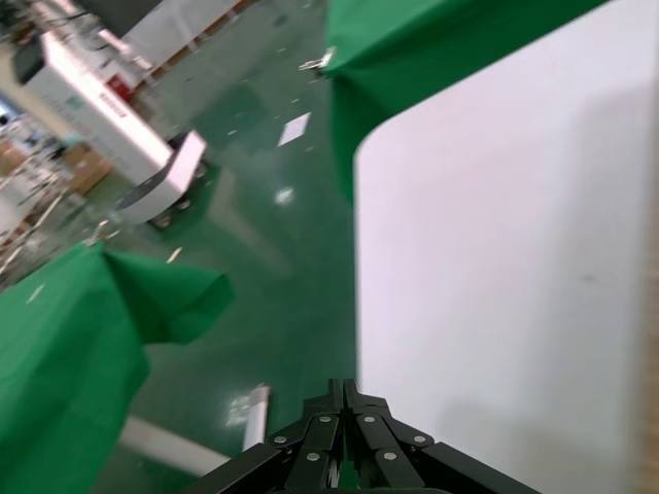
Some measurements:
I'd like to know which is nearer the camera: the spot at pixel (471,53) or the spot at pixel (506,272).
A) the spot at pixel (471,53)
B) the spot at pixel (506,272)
B) the spot at pixel (506,272)
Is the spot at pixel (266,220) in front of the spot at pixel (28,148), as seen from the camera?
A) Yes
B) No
A) Yes
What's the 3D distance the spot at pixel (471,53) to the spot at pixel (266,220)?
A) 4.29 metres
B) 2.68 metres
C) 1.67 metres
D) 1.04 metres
C) 1.67 metres
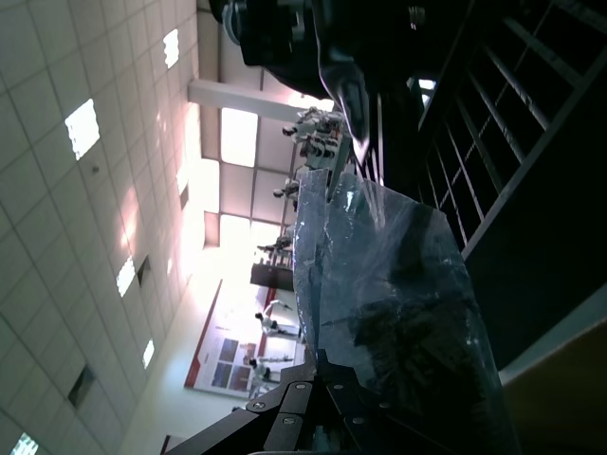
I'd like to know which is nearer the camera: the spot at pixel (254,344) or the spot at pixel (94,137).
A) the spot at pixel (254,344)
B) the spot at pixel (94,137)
B) the spot at pixel (94,137)
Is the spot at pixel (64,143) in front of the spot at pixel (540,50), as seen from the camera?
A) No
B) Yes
A) No
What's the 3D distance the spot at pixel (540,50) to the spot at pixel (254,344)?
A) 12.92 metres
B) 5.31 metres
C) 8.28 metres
C) 8.28 metres
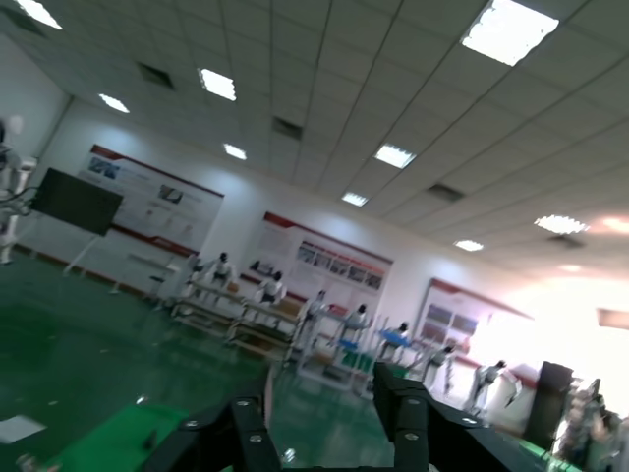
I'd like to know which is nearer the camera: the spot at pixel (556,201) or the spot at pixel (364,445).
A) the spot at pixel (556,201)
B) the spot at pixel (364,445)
B) the spot at pixel (364,445)
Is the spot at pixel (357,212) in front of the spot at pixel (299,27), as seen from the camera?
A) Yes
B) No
B) No
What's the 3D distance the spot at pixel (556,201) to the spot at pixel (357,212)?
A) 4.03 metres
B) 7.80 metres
A) 4.03 metres
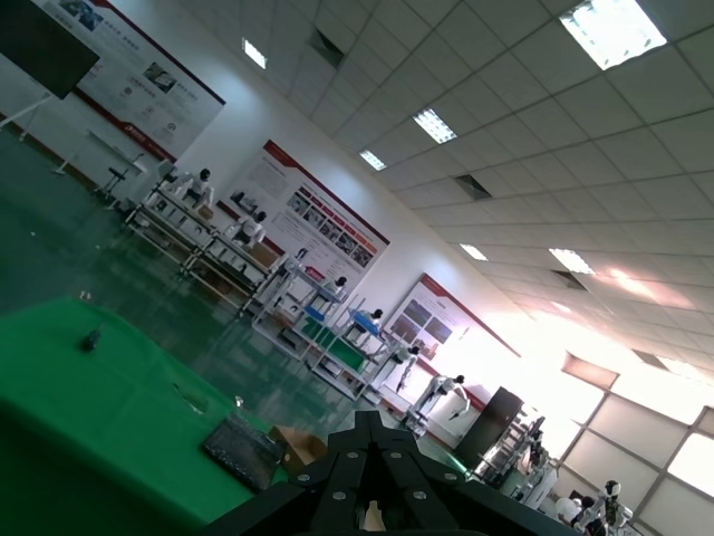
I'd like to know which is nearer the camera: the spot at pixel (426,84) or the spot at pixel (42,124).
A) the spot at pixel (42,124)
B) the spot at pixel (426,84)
B) the spot at pixel (426,84)
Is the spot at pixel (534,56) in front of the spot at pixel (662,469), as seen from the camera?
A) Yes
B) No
A) Yes
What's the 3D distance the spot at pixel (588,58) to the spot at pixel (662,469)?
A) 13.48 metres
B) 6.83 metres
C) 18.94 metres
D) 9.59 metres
B) 6.83 metres
